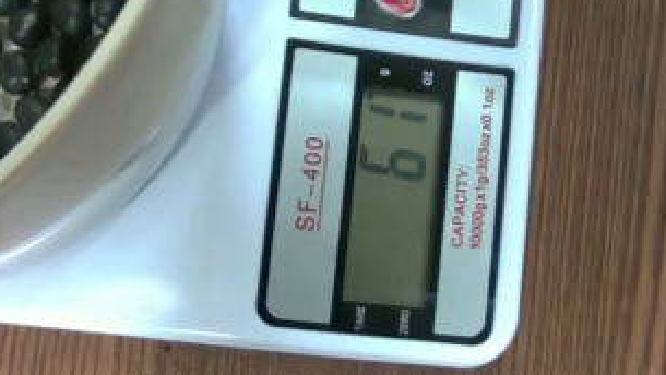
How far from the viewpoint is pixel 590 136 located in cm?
18.2

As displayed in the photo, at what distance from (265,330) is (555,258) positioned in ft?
0.25

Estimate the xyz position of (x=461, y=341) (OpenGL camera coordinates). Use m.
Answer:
(0.030, -0.036, -0.162)

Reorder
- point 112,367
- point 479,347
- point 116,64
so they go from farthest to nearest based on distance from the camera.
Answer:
1. point 112,367
2. point 479,347
3. point 116,64

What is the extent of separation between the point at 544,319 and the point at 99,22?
0.407ft

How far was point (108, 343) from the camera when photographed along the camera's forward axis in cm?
18.6

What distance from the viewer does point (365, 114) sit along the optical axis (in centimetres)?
16.9

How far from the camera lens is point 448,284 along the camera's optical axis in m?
0.16

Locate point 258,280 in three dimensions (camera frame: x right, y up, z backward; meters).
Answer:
(-0.017, -0.021, -0.164)

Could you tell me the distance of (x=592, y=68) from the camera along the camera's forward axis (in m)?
0.18

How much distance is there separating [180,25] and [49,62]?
0.05m

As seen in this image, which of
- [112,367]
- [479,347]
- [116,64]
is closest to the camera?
[116,64]

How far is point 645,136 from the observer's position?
18.1cm

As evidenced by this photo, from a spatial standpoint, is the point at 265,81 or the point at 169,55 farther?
the point at 265,81

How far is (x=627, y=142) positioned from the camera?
181 mm

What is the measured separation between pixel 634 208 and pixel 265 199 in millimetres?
95

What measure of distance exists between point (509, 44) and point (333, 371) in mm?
93

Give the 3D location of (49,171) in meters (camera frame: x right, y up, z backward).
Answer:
(-0.036, 0.002, -0.095)

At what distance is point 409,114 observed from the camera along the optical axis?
17.0 centimetres

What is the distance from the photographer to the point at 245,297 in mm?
163

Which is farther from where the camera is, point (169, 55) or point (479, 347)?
point (479, 347)

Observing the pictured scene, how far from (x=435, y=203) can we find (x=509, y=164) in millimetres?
20
